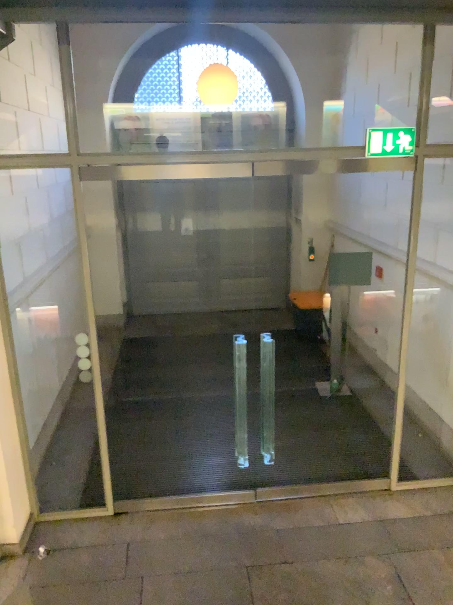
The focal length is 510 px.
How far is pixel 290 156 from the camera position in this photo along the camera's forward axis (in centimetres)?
381

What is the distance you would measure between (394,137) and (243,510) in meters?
3.25

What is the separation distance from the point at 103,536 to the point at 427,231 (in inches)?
144

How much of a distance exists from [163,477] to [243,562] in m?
1.24

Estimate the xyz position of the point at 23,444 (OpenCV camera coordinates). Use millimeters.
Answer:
(-1604, 1177, 4023)

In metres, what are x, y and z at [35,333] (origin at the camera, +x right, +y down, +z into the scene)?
(-1.86, 0.36, 4.95)

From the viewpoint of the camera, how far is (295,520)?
13.8 ft

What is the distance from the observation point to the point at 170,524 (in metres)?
4.18

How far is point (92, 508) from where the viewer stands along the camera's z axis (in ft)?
14.3

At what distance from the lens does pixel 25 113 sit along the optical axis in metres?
4.79

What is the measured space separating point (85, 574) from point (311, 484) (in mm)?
2074

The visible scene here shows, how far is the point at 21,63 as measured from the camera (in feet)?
15.4

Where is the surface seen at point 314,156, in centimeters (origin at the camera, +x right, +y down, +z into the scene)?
(67, -106, 383)

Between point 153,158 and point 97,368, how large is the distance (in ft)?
5.45

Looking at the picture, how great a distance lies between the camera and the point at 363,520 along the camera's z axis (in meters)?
4.19

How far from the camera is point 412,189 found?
3.92 meters

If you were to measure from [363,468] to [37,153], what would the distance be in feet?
13.0

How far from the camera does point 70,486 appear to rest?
4570 millimetres
